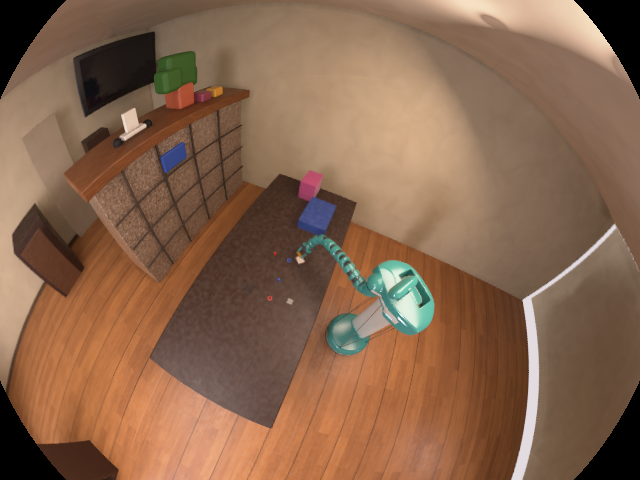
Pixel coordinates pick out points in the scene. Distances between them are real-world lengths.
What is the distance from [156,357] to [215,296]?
0.83m

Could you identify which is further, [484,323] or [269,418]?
[484,323]

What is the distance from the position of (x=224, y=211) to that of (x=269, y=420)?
3085mm

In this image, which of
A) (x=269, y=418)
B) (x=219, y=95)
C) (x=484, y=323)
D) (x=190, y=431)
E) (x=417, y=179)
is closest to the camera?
(x=269, y=418)

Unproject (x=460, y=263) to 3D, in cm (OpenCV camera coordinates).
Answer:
(277.2, 46.4, 350.3)

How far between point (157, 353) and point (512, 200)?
4.70 m

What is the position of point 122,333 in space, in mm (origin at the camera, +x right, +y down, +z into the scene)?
(-2643, 1251, 1728)

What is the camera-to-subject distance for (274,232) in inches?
89.82

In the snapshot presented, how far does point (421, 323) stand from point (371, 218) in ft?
8.02

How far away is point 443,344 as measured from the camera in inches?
102.65

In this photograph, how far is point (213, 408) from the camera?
5.294 feet

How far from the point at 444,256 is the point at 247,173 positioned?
4.05 meters

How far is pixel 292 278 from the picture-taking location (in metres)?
2.00

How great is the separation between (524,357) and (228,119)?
23.777 ft

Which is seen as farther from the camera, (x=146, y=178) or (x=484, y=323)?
(x=484, y=323)

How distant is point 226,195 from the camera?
10.799ft

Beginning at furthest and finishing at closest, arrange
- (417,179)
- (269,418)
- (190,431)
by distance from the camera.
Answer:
(417,179), (190,431), (269,418)

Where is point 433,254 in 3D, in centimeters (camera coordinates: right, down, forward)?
(215.7, 27.6, 360.3)

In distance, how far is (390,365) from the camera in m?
2.33

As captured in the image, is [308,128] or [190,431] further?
[308,128]

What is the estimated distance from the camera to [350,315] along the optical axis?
2.48 metres

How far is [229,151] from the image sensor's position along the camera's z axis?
286.9 centimetres

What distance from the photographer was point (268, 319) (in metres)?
1.71
